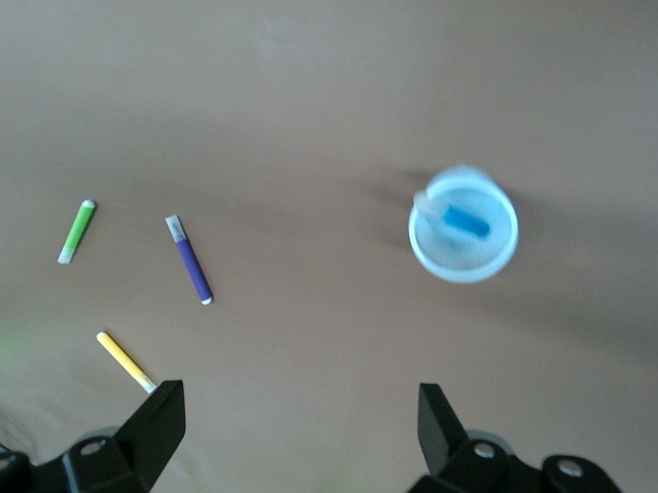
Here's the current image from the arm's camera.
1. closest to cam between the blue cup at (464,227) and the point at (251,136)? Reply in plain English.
In this photo, of the blue cup at (464,227) and the point at (251,136), the one closer to the camera is the blue cup at (464,227).
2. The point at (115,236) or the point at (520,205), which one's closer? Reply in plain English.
In this photo, of the point at (520,205) and the point at (115,236), the one closer to the camera is the point at (520,205).
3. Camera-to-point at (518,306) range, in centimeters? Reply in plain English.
The point at (518,306) appears at a camera distance of 44.2 cm.
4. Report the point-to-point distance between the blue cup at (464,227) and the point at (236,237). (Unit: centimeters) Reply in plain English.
From the blue cup at (464,227) to the point at (236,237) it is 29.5 cm.
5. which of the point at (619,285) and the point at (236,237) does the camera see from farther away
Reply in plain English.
As for the point at (619,285) and the point at (236,237), the farther away is the point at (236,237).
